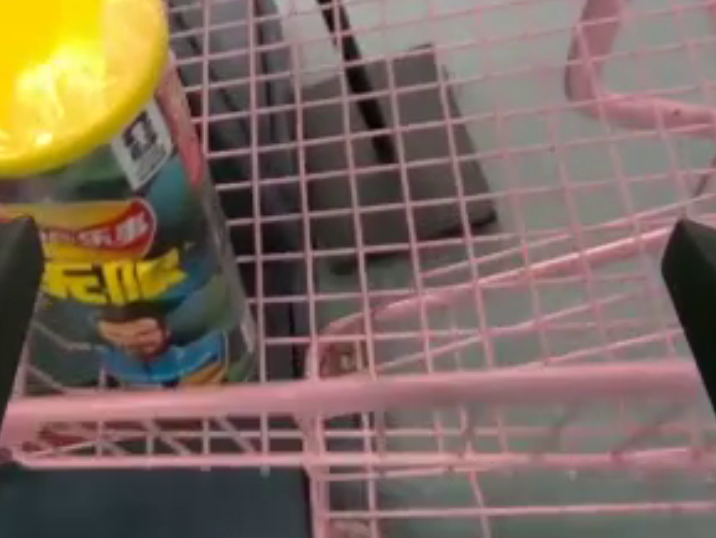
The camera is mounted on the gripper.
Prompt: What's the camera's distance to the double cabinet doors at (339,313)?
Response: I can't find the double cabinet doors in this picture.

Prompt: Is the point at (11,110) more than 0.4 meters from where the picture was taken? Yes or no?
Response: no

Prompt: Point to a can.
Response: (80,149)

